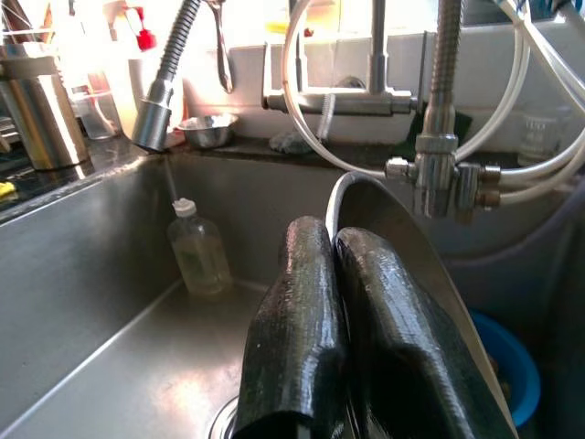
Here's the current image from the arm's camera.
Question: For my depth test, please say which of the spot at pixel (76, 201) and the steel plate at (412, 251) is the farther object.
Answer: the spot at pixel (76, 201)

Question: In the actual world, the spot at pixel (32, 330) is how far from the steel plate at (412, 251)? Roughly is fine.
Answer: 44 centimetres

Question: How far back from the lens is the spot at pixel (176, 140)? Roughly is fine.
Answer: 54 centimetres

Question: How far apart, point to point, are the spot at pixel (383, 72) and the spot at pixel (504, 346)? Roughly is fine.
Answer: 31 centimetres

